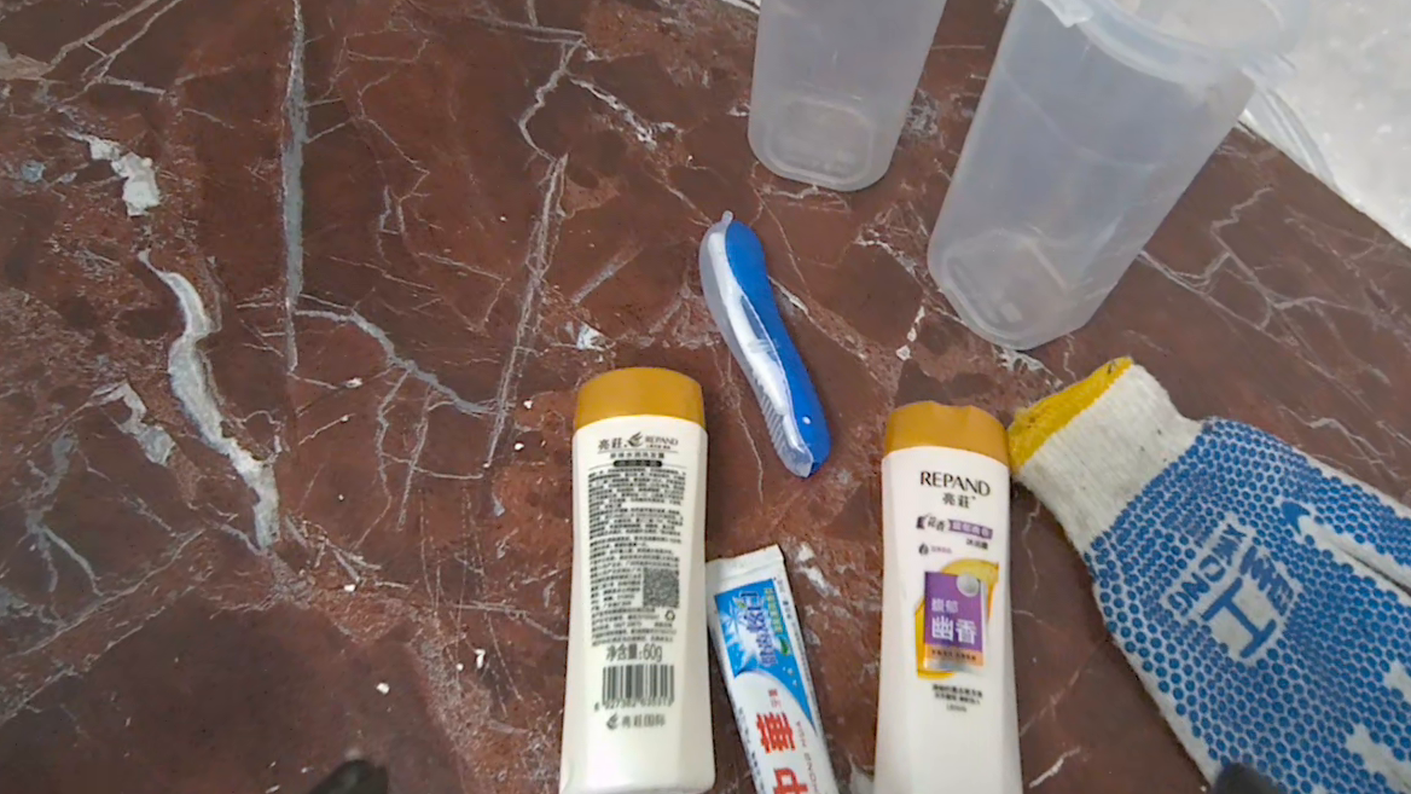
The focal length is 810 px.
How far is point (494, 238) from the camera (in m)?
0.323
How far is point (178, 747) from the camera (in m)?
0.213
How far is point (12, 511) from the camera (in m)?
0.239
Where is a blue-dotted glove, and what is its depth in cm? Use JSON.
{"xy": [1312, 632], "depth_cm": 27.4}
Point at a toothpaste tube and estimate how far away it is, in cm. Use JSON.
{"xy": [781, 705], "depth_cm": 22.8}
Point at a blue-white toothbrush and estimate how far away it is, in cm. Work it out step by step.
Pixel: (768, 342)
Endpoints: (715, 224), (810, 476)
Size in pixels = √((810 - 715)² + (476 - 224)²) = 269 px
Physical size ≈ 10.3 cm
Distance from the camera = focal length · physical size / size in pixels = 810 · 10.3 / 269 = 31.0 cm
